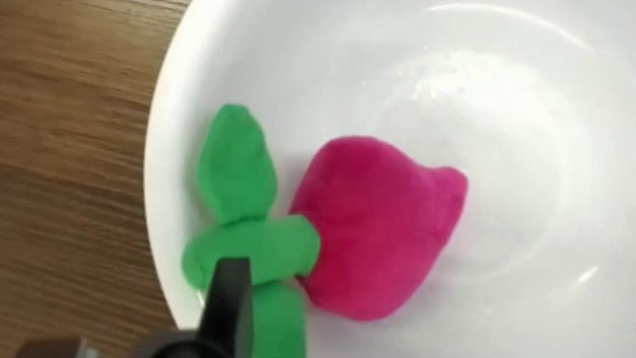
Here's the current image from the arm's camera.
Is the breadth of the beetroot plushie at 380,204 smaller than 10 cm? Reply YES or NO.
YES
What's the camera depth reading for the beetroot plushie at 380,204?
It's 24.0 cm away.
